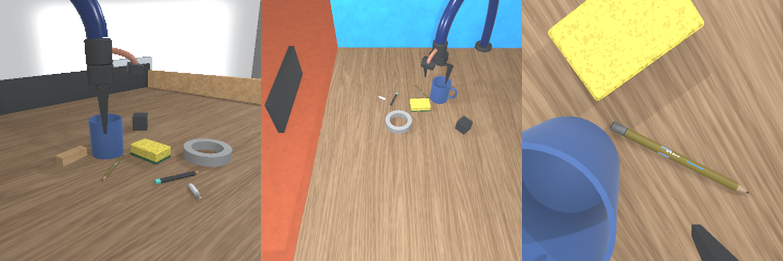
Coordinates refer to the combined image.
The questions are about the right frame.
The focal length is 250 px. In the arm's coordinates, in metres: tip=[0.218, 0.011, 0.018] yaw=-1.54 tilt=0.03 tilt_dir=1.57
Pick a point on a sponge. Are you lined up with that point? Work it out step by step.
Sponge: at (621, 38)
Where the gripper would land: (607, 174)
Error right in the image ≈ 0.011 m
Error up in the image ≈ 0.102 m
Image right, in the arm's axes = (cos(yaw), sin(yaw)) = (cos(-1.54), sin(-1.54)) = (0.031, -1.000)
Image up, in the arm's axes = (-sin(yaw), cos(yaw)) = (1.000, 0.031)
Move = error right · image right + error up · image up = 0.011 · (0.031, -1.000) + 0.102 · (1.000, 0.031) = (0.102, -0.008) m
Goal = tip + move = (0.218, 0.011) + (0.102, -0.008) = (0.320, 0.003) m
Length of the move = √(0.102² + (-0.008)²) = 0.102 m
Lined up (within 0.02 m)? 0.102 ≥ 0.02, so no
